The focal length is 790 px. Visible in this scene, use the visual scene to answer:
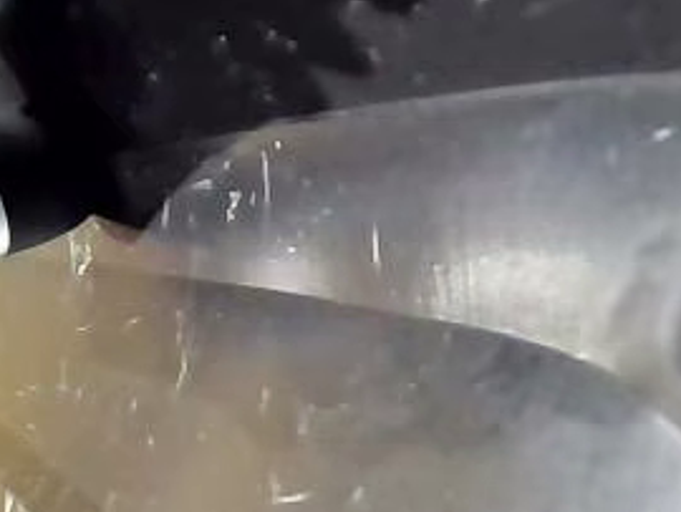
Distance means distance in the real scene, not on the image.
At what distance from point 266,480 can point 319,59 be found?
4.0 cm

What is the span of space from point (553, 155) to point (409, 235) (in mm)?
14

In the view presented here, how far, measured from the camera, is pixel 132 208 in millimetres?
93

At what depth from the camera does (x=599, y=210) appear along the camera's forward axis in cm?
6.3

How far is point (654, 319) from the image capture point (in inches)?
2.41

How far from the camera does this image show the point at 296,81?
0.073m

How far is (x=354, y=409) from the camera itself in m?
0.073

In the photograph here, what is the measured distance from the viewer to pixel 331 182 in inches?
3.00

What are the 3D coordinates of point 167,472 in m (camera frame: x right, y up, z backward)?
(-0.018, -0.023, -0.083)

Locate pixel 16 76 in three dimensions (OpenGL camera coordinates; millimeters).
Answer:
(-36, 20, -86)

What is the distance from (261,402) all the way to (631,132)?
4.2 centimetres

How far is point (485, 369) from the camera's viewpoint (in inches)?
2.68

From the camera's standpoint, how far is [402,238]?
7.2cm

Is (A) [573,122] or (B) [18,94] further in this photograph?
(B) [18,94]

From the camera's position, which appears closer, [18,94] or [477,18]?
[477,18]

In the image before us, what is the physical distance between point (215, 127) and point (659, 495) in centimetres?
5.2

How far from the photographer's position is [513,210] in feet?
0.219

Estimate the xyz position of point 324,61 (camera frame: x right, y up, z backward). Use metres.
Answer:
(-0.001, 0.017, -0.070)
